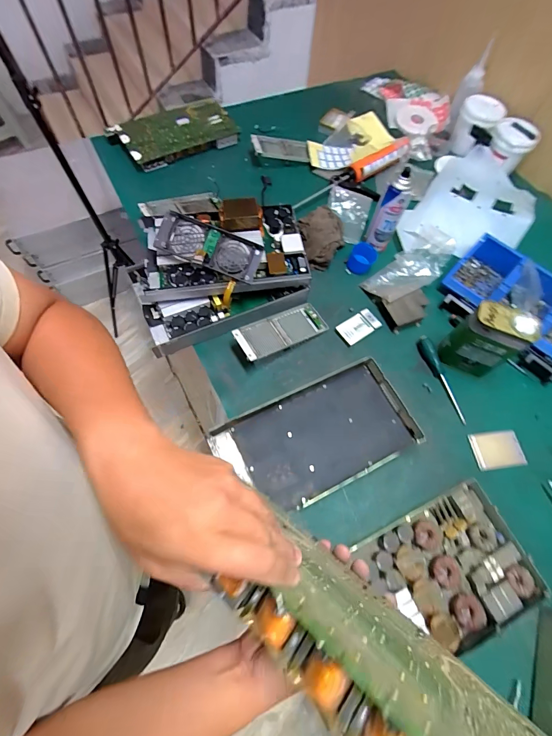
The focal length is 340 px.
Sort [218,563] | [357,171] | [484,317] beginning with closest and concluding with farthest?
1. [218,563]
2. [484,317]
3. [357,171]

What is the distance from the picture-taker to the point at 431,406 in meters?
0.761

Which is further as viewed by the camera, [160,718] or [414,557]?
[414,557]

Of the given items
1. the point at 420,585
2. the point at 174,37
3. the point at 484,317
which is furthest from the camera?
the point at 174,37

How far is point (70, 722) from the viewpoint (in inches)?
11.40

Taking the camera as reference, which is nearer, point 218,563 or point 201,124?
point 218,563

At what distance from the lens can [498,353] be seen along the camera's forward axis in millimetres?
700

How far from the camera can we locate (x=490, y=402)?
0.784 m

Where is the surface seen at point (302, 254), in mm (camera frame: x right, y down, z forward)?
(64, -270, 806)

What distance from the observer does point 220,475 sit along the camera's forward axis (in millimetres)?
243

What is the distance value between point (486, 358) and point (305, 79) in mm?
1755

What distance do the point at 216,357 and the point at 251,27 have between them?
1652 millimetres

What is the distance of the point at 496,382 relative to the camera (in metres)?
0.798

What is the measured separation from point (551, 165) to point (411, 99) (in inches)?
21.34

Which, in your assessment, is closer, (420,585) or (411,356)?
(420,585)

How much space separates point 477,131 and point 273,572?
134.1cm

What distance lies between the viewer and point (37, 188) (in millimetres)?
1457

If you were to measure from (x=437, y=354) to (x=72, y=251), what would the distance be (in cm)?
149.2

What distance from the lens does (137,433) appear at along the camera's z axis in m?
0.253

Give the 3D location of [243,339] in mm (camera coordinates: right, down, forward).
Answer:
(-71, -63, 738)

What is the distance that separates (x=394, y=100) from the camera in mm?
1235

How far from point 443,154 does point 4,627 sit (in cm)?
146.5

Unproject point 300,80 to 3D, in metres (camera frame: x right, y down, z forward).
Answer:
(0.126, -1.469, 1.737)
